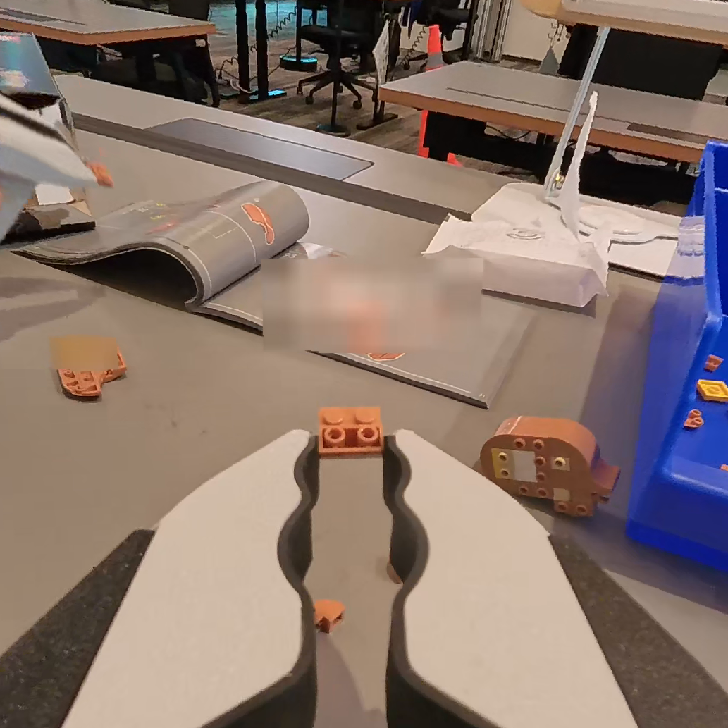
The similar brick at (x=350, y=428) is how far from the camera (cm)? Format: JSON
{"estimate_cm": 14}
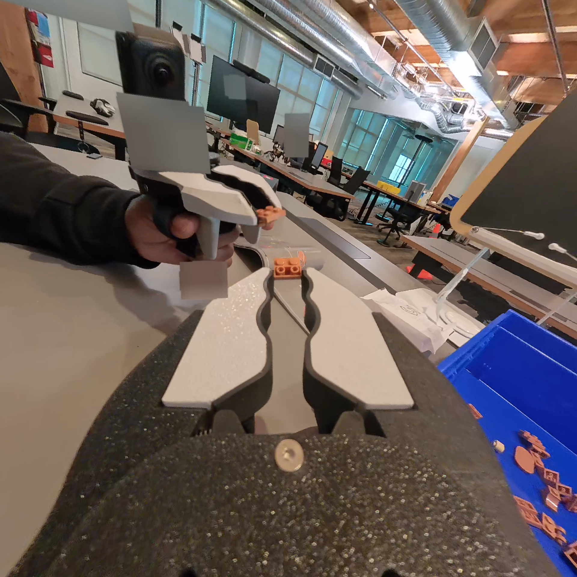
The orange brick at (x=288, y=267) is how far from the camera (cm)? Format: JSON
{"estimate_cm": 14}
